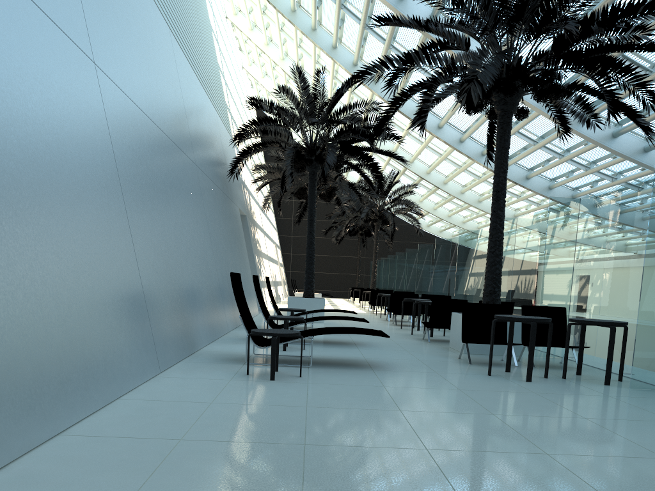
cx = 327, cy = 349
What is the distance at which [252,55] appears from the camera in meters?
31.0

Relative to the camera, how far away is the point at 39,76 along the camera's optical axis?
436 centimetres

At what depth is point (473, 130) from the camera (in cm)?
1914

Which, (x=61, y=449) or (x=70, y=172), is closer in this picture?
(x=61, y=449)

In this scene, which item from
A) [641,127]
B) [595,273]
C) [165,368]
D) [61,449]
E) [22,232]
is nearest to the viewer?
[61,449]

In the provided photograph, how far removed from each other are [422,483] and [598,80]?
7747 mm

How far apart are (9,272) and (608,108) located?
8.22m

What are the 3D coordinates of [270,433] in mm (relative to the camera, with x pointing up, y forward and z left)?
(-597, 3962, 402)

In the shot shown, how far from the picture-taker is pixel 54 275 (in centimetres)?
401

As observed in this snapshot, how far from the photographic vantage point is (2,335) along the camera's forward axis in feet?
10.6

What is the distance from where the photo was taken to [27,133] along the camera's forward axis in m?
3.99

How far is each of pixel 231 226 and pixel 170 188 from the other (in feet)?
20.4

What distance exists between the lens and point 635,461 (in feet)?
12.2

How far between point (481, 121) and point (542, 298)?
36.4 ft

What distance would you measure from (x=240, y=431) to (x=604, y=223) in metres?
6.90

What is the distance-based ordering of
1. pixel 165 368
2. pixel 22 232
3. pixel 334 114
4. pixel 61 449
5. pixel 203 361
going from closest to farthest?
pixel 61 449 → pixel 22 232 → pixel 165 368 → pixel 203 361 → pixel 334 114

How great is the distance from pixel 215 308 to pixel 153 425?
627cm

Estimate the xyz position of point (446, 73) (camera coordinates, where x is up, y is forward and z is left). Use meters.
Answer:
(4.32, 8.72, -1.86)

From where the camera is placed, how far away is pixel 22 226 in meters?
3.68

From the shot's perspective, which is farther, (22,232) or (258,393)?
(258,393)

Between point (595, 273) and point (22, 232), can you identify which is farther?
point (595, 273)

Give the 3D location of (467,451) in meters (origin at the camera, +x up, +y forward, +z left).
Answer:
(-0.69, 3.74, -0.94)

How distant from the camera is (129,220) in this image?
5982 millimetres
